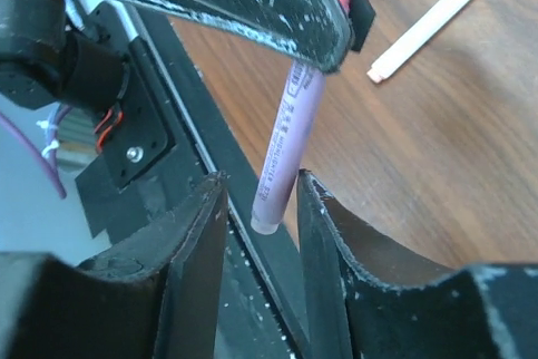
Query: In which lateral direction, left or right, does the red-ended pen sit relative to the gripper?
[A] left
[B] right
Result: B
